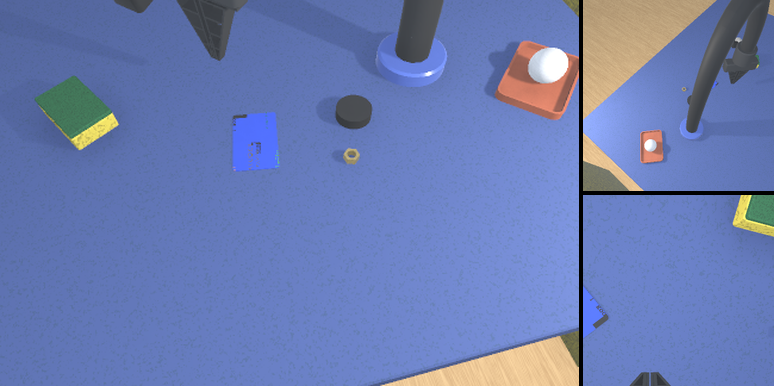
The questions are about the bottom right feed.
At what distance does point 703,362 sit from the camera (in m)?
0.193

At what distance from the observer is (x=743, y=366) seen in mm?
201

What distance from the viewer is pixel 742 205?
0.563 ft

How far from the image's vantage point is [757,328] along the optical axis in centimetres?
19.9

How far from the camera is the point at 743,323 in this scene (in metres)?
0.196

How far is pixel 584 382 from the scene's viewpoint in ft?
0.566

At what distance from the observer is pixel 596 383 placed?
0.574ft
